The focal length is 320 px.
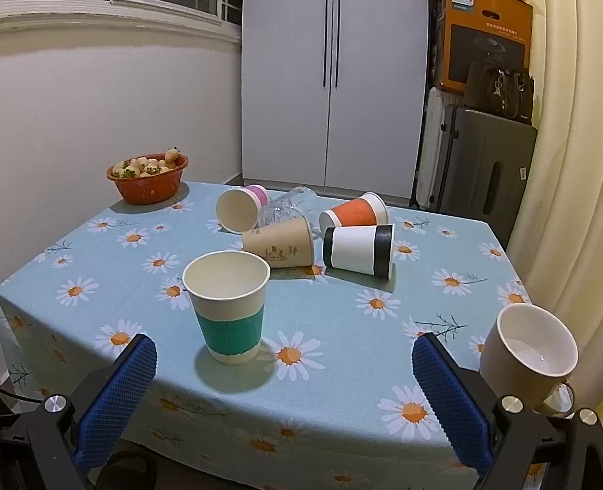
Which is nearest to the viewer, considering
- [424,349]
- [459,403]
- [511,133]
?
[459,403]

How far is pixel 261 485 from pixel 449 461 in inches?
10.44

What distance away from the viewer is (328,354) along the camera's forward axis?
0.31 meters

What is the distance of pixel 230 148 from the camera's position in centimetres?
173.3

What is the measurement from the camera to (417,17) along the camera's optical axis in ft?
4.10

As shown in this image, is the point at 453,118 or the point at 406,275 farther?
the point at 453,118

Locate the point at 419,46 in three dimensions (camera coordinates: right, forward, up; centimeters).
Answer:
(61.8, 132.8, 101.1)

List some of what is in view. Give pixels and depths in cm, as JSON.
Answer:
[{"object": "table", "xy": [338, 403], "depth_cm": 25.5}, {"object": "tipped kraft paper cup", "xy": [278, 242], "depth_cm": 40.2}, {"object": "black-and-white cup", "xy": [359, 249], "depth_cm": 40.1}, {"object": "upright teal-banded cup", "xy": [229, 307], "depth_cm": 24.4}]

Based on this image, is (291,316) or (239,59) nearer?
(291,316)

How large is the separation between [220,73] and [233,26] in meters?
0.32

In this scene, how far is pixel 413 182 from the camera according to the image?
169.8 cm

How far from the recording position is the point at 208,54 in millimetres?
1287

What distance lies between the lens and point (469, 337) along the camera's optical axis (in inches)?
12.84

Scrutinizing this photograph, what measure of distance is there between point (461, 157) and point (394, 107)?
576mm

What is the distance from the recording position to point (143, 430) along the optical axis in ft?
1.15

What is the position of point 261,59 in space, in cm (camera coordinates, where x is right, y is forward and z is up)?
(-20.7, 153.8, 102.1)

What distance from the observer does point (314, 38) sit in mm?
1429

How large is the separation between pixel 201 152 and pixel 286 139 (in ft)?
1.71
